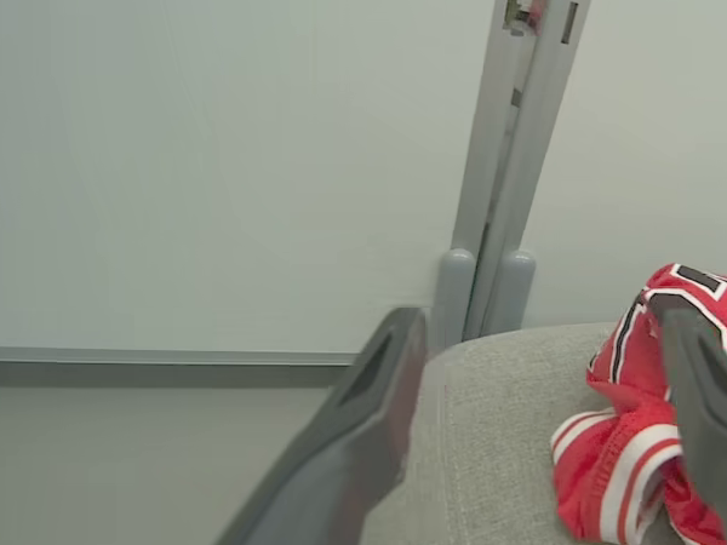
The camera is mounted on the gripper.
Prompt: How much distance lies between the spot at (410, 253) and the spot at (53, 73), point to point? Measure in millimetres.
Response: 340 millimeters

Prompt: I'd like to know the distance between the spot at (364, 184) and the spot at (469, 201). Measure in millimetres.
Response: 108 millimeters

Prompt: Let me know whether the spot at (118, 82) is farther from the camera than 1000 millimeters. Return a boolean.
Response: false

Prompt: Quick one: the spot at (76, 465) nearer the lens than the spot at (53, 73)? Return a boolean.
Response: false

